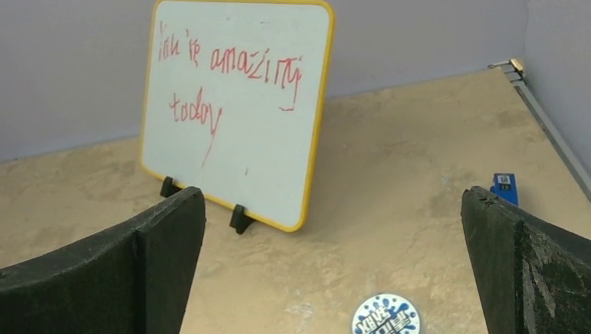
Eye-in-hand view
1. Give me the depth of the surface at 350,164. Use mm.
The surface at 350,164 is at a depth of 639 mm.
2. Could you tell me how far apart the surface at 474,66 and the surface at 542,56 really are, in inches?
The distance from the surface at 474,66 to the surface at 542,56 is 5.1 in.
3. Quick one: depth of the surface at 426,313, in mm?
Relative to the camera, the surface at 426,313 sits at a depth of 439 mm.
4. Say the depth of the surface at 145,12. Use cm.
The estimated depth of the surface at 145,12 from the camera is 73.8 cm.
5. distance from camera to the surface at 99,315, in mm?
Along the camera's viewing axis, the surface at 99,315 is 88 mm out.
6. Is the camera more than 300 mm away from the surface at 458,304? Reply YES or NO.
YES.
